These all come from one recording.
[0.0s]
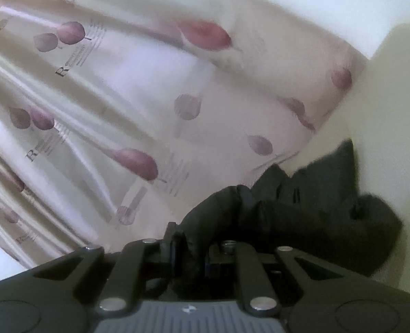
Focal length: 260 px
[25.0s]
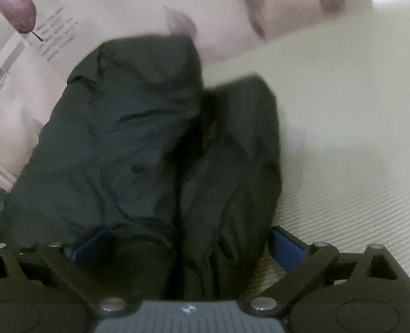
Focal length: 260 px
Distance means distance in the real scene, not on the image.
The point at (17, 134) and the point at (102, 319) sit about 73.9 cm from each other.
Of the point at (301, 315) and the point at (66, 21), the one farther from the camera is the point at (66, 21).
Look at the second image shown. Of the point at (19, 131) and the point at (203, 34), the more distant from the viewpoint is the point at (19, 131).
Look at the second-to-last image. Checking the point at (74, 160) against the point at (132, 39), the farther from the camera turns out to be the point at (74, 160).
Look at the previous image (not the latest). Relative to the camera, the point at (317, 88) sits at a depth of 56.4 cm.
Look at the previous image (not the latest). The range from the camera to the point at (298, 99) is 58.8 cm.
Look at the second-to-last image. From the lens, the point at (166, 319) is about 5.0 cm away.
